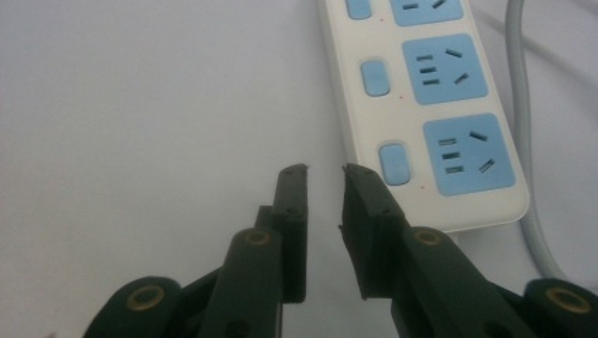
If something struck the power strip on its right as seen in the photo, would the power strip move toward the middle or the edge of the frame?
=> the middle
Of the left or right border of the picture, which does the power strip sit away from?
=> left
